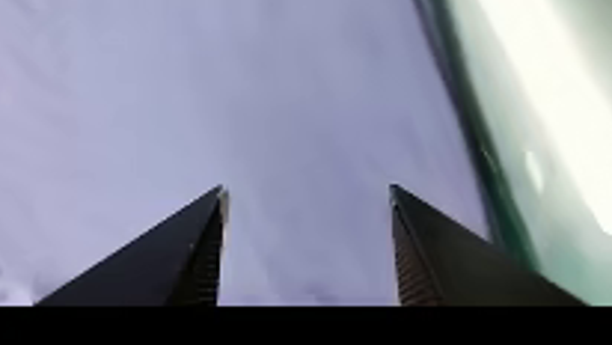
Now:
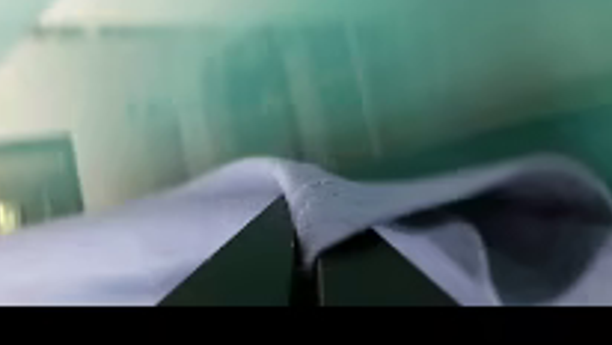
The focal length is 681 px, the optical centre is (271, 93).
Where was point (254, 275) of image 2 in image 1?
on the gripper
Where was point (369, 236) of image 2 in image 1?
on the gripper
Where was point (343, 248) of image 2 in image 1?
on the gripper
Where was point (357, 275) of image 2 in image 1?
on the gripper
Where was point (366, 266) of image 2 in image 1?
on the gripper
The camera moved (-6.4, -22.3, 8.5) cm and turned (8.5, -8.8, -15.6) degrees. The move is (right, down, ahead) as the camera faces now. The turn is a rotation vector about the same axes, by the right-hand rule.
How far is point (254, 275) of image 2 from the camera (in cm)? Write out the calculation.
Match in image 1: it moves with the camera, so can't triangulate
Estimated depth ~ 13.9 cm
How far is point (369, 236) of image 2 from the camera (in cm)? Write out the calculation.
Match in image 1: it moves with the camera, so can't triangulate
Estimated depth ~ 15.9 cm
